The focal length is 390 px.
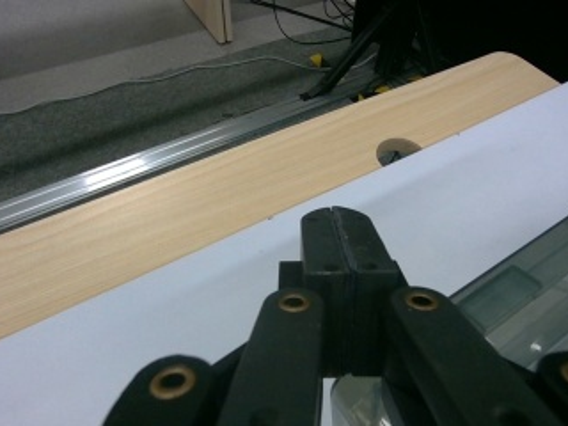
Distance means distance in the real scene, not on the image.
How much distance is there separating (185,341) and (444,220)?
210 millimetres

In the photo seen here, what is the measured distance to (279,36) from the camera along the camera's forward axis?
166.4cm

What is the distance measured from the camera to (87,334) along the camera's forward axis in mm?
245

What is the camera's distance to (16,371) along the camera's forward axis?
232mm

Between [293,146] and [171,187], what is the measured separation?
0.119 metres

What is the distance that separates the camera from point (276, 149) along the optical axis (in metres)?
0.367

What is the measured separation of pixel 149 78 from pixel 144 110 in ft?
0.586

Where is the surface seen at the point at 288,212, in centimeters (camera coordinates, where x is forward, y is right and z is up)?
(30.0, 0.4, 0.1)

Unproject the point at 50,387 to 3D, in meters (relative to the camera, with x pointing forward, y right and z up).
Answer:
(0.227, -0.135, -0.101)

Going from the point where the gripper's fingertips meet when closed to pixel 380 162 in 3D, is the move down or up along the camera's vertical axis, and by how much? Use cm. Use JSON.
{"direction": "up", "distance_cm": 5.5}

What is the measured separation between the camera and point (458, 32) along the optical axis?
3.551 ft

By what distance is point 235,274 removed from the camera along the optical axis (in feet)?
0.886

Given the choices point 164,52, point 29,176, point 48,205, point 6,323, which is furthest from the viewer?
point 164,52

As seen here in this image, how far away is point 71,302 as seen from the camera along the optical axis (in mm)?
281

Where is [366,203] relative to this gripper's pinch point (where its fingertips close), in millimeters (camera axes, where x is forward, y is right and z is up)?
(194, 52, 15)

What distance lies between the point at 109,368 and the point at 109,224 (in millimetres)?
125

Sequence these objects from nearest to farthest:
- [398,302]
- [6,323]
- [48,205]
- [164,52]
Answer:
[398,302], [6,323], [48,205], [164,52]

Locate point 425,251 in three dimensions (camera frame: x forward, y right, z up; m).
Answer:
(0.283, 0.106, -0.029)

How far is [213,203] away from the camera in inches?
13.06

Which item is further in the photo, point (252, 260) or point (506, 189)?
point (506, 189)

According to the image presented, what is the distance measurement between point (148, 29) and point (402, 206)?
1.726m

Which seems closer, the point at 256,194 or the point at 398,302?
the point at 398,302

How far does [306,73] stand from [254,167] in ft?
4.204

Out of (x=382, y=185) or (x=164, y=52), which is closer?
(x=382, y=185)

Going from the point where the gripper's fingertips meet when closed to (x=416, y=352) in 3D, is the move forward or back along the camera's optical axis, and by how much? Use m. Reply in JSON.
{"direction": "back", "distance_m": 0.055}

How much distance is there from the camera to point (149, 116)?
1380 millimetres

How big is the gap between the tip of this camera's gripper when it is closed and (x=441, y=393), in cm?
6.5
